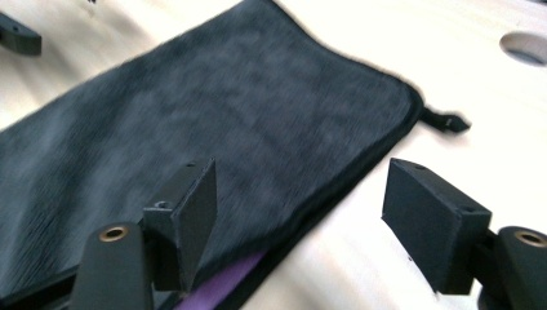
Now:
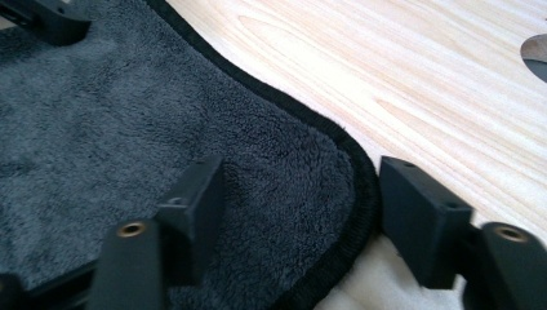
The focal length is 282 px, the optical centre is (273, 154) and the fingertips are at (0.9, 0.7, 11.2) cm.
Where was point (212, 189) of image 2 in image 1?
[348, 78]
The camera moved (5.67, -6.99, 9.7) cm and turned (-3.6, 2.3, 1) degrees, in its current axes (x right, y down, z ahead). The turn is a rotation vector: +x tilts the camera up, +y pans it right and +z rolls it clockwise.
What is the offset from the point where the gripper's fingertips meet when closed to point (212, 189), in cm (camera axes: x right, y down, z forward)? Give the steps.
Same point in image 1: (348, 78)
Lens distortion: small
Corrected for the turn = (348, 78) rotated by (3.6, -2.3, -1) degrees = (336, 58)
Disparity in y = 58 - 189 = -131 px
Pixels from centre = 58 - 154 = -96 px
Depth = (focal length × move down - pixels from centre × move ahead) / disparity = (282 × (-6.99) - (-96) × 9.7) / (-131) = (-1971.18 - (-931.2)) / (-131) = -1039.98 / (-131) = 7.9 cm
Right of the camera = (x - centre x) × depth / focal length = (212 - 273) × 7.9 / 282 = -1.7 cm
Down from the camera = (y - centre y) × depth / focal length = (189 - 154) × 7.9 / 282 = 1.0 cm
From the fingertips = (right, down, depth) - fingertips = (-1.7, 1.0, 7.9) - (0.9, 0.7, 11.2) = (-2.6, 0.3, -3.3) cm
Between the fingers? maybe
